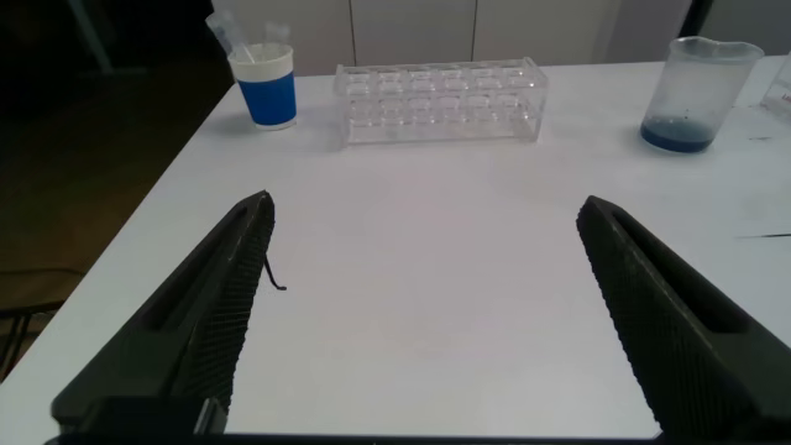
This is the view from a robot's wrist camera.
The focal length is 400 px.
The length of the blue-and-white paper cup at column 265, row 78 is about 10.6 centimeters.
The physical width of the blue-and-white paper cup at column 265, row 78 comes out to 6.2 centimeters.
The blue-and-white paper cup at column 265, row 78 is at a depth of 47.4 centimeters.
